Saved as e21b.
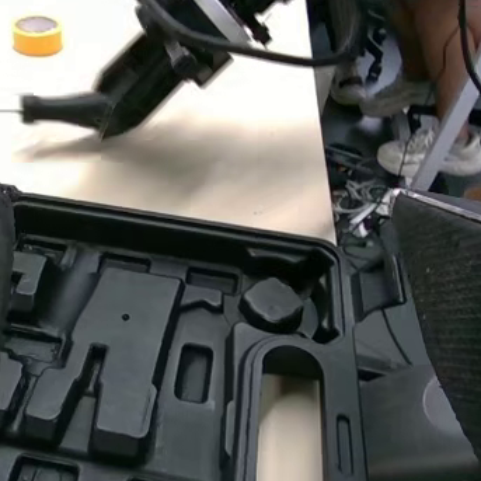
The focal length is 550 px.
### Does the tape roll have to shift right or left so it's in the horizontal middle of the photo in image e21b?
Right

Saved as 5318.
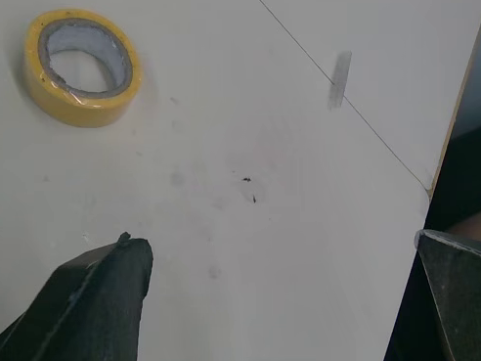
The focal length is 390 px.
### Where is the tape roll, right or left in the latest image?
Left

